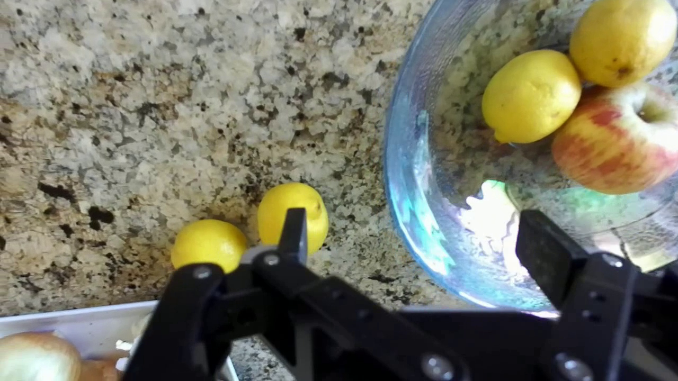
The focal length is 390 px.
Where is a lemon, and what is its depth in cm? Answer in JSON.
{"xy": [533, 91], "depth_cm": 26.1}
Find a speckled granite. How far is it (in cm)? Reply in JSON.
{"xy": [184, 102], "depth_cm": 31.5}
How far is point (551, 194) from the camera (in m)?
0.361
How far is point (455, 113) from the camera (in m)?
0.322
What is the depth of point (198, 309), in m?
0.092
